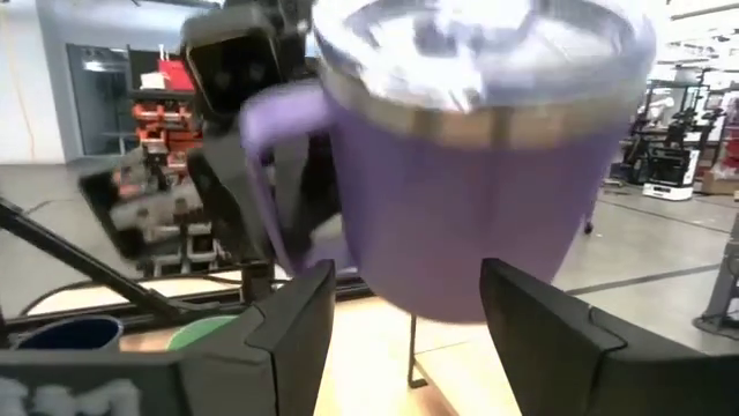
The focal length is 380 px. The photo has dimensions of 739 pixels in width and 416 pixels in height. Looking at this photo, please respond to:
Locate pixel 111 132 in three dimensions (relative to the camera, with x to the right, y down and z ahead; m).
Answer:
(-3.282, -0.970, 4.670)

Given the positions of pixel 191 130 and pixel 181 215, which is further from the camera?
pixel 191 130

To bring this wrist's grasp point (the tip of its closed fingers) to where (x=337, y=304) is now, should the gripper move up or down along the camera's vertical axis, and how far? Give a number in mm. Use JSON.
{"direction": "down", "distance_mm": 153}

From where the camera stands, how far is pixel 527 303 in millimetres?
78

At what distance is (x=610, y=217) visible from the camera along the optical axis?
4.23 m

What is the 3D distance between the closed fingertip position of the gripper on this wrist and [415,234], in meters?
0.01

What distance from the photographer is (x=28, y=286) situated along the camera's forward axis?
2222 millimetres

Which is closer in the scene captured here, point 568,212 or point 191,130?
point 568,212

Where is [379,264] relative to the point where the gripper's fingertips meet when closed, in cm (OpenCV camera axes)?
(-0.7, 0.2, 2.9)

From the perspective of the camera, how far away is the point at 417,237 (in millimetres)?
120

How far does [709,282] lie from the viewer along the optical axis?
8.956ft

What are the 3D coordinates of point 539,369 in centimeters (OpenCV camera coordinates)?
(3.4, 3.2, 7.5)

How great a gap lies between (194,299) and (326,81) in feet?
2.03

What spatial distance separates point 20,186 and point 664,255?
21.179 feet

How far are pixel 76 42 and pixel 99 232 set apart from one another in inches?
114.28

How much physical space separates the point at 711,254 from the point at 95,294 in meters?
4.36

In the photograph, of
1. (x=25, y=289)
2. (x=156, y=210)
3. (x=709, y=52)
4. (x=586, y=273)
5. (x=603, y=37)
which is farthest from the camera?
(x=709, y=52)

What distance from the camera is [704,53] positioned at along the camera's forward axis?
4.47m

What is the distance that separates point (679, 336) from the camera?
2039 millimetres

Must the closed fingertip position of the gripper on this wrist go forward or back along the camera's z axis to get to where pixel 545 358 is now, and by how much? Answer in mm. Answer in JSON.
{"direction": "back", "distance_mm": 37}

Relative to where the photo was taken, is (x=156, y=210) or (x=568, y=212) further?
(x=156, y=210)

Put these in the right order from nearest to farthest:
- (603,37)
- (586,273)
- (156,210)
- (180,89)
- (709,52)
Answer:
(603,37) < (156,210) < (180,89) < (586,273) < (709,52)

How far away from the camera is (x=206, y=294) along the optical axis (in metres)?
0.64

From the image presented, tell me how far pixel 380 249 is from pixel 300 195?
46mm

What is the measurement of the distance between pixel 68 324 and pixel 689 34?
6245 millimetres

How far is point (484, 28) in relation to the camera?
10.2cm

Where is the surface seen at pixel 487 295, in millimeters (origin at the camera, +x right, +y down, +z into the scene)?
(31, 23, 99)
